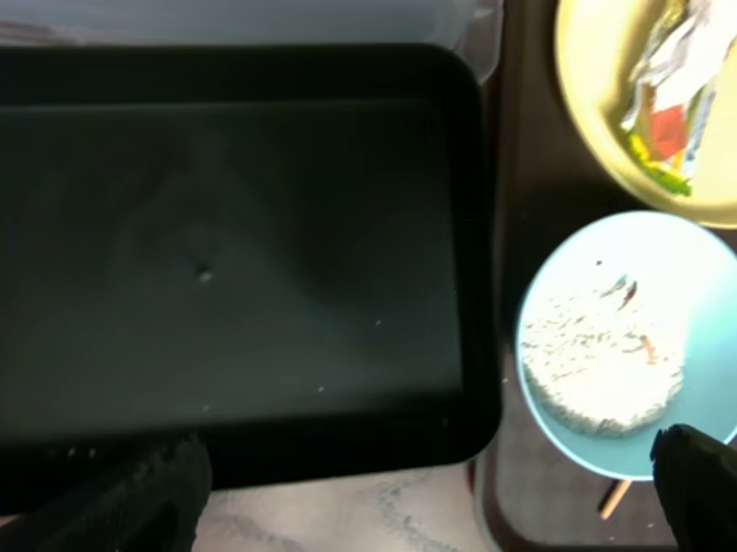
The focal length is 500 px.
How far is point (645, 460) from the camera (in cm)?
24.5
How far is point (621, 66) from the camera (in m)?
0.272
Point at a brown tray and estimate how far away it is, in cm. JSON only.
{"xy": [538, 496], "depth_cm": 26.2}
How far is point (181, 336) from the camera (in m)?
0.240
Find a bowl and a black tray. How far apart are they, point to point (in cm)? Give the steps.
Bowl: pixel (657, 247), depth ≈ 26.0 cm
Black tray: pixel (214, 204), depth ≈ 24.3 cm
Gap across the image ≈ 22.6 cm
Depth gap = 26.0 - 24.3 = 1.7 cm
Distance = √(gap across the image² + depth gap²) = √(22.6² + 1.7²) = 22.7 cm
